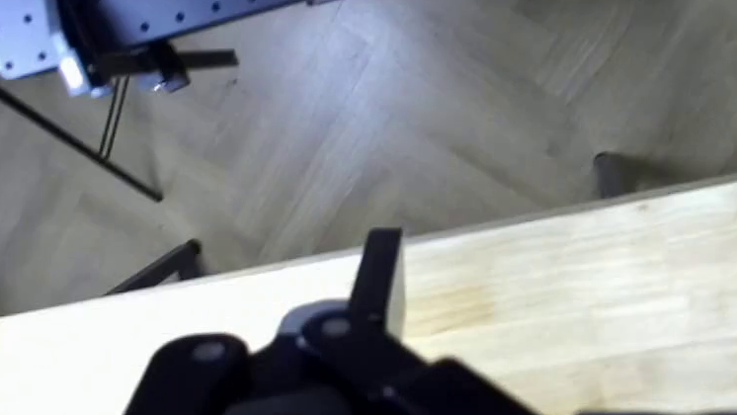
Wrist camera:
Prompt: Given 1 meter, is pixel (450, 300) nearer the camera than that?
Response: Yes.

Prompt: distance camera pixel (29, 406)
Report lengths in m.
Response: 0.79 meters.

Prompt: Can you tell how far pixel (661, 59) is from the camera? Report lengths in m.
Response: Roughly 1.23 meters from the viewpoint.

Prompt: What's the distance to pixel (408, 59) from the camera position? Report lengths in m.
Response: 1.35 meters or so.

